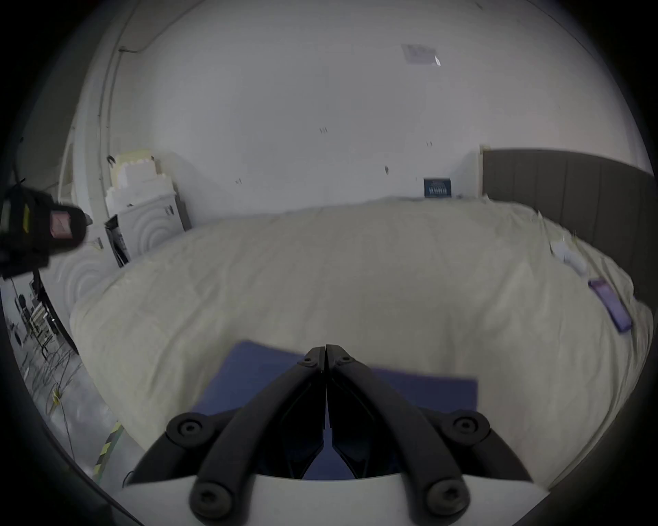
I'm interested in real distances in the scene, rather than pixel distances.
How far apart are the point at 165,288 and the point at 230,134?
1.171 meters

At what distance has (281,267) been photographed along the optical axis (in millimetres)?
412

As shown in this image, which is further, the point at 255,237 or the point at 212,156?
the point at 212,156

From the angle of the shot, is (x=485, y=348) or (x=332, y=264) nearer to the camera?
(x=485, y=348)

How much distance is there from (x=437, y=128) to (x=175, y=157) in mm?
1965

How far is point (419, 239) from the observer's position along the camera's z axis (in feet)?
1.448

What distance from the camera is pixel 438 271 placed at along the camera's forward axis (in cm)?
31.5

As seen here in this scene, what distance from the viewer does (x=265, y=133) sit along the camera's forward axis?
3.320 ft

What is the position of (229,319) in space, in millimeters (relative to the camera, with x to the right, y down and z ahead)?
(-162, 90, 280)

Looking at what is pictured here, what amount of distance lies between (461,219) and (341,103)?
916mm

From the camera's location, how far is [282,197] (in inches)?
46.78

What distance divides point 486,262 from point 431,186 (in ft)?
2.864

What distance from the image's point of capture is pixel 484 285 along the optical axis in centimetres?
25.5

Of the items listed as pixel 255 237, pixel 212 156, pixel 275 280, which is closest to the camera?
pixel 275 280

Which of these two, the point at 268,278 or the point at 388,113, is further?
the point at 388,113

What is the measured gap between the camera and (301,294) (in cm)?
31.8

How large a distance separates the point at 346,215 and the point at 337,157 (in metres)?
0.518

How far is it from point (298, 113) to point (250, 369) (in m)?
1.259

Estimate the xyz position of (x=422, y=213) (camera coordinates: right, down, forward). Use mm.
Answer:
(330, -177, 629)

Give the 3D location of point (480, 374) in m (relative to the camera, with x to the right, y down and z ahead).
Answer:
(0.158, 0.116, 0.141)

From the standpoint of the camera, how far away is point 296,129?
979mm

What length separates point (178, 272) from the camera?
1.571 feet

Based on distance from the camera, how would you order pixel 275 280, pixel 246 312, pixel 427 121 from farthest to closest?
pixel 427 121 > pixel 275 280 > pixel 246 312
